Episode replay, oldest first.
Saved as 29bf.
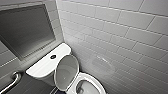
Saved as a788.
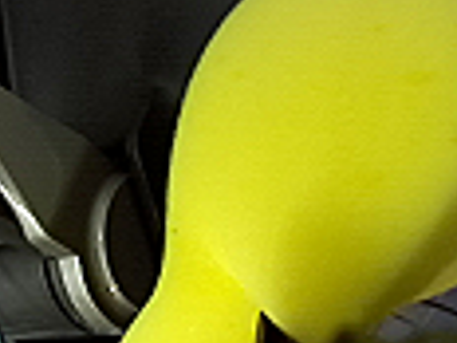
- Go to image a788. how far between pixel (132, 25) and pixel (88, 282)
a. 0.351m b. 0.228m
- b. 0.228m
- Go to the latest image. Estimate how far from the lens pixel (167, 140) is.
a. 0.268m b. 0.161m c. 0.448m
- a. 0.268m
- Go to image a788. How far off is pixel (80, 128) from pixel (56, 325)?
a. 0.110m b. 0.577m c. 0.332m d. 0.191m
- d. 0.191m
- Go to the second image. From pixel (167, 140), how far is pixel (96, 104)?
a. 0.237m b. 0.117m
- b. 0.117m
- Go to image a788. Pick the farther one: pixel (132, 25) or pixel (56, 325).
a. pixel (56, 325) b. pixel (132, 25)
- b. pixel (132, 25)
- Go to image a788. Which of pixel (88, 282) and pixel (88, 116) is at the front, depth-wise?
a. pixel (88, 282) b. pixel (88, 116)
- a. pixel (88, 282)
